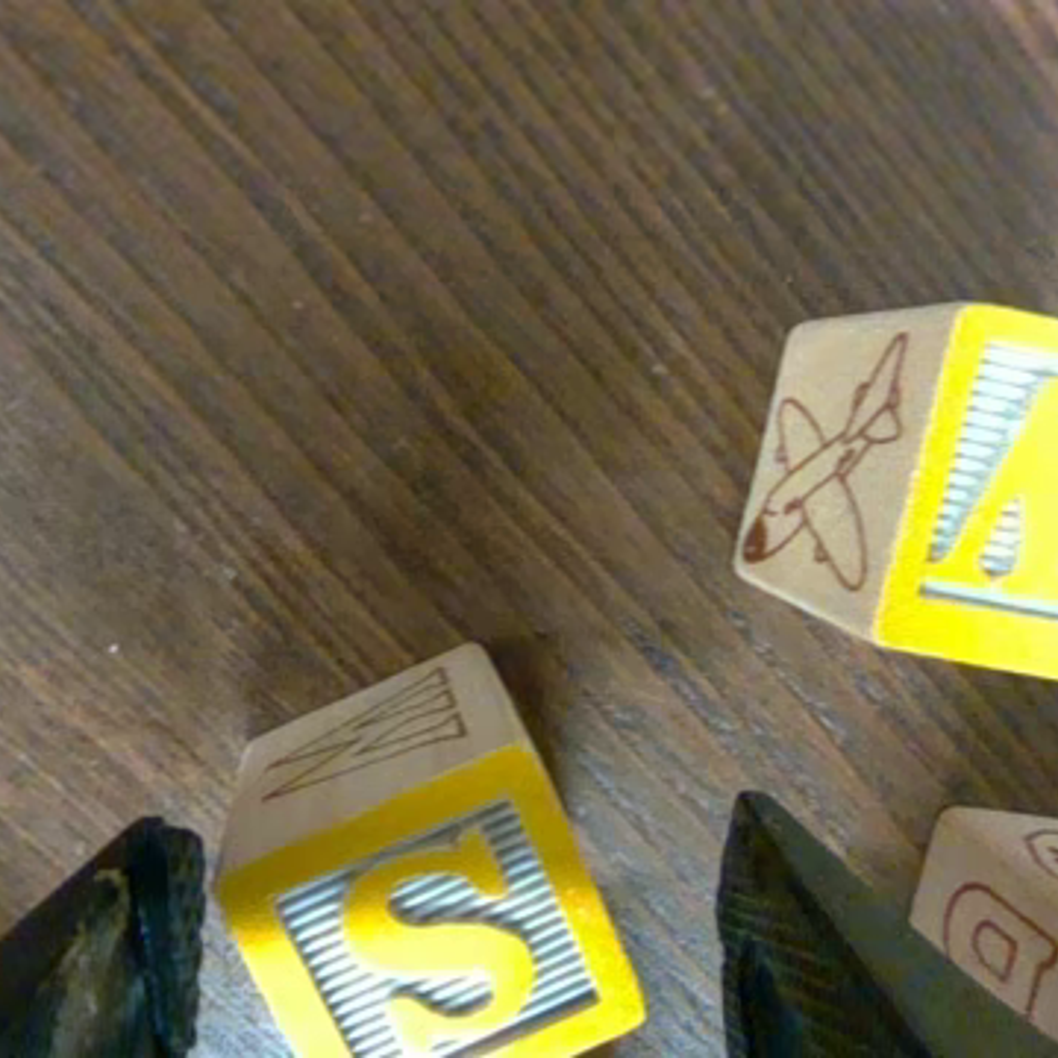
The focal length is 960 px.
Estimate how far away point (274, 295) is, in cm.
10.3
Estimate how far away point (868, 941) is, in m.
0.07
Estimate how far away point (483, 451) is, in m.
0.11
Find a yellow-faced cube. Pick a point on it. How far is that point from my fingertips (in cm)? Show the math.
Where the fingertips would meet: pixel (418, 868), depth: about 9.5 cm
Yellow-faced cube: pixel (409, 900), depth: about 8.1 cm
Forward = object depth - fingertip depth = 8.1 - 9.5 = -1.4 cm
Right of the fingertips: about -0.1 cm
Down from the fingertips: about -0.2 cm
Distance = sqrt(forward^2 + right^2 + down^2) = sqrt((-1.4)^2 + (-0.1)^2 + (-0.2)^2) = 1.4 cm
